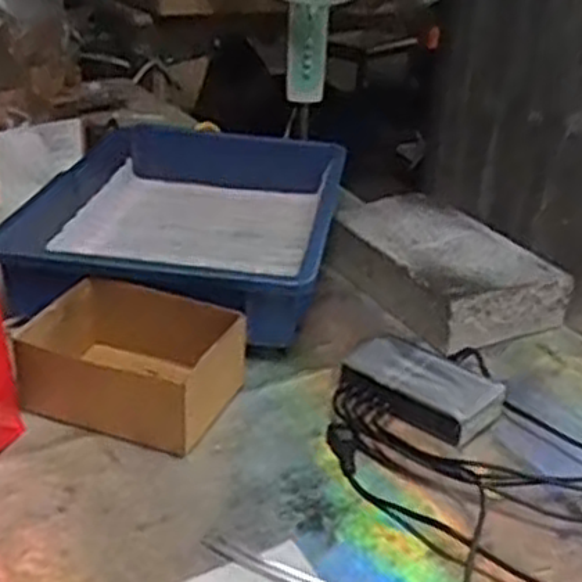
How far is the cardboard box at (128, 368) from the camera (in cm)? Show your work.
Edges: (17, 331), (238, 392)
Real size ≈ 18.9 cm
Size in the image = √((238 - 17)² + (392 - 331)²) = 229 px
Focal length ≈ 900 px
Distance = focal length · real size / size in the image = 900 · 18.9 / 229 = 74.3 cm
